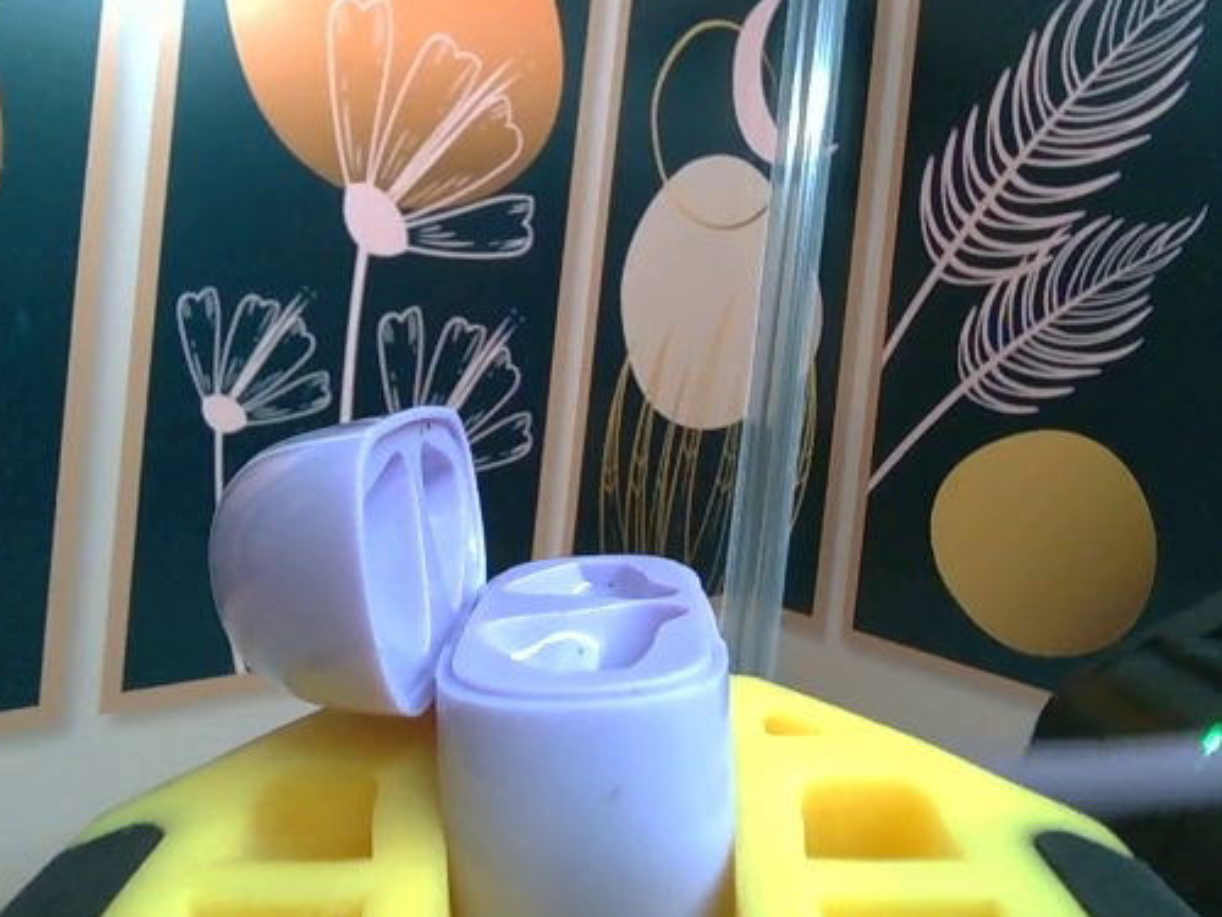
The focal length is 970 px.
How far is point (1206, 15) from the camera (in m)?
0.70
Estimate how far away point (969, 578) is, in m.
0.81
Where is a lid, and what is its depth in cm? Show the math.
Location: (350, 561)
Edges: (327, 428), (371, 713)
Size in the image = √((371 - 327)² + (713 - 428)²) = 288 px
Physical size ≈ 2.1 cm
Depth = focal length · physical size / size in the image = 970 · 2.1 / 288 = 7.1 cm
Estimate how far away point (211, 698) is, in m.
0.59
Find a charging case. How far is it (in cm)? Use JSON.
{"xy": [585, 717], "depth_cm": 6.1}
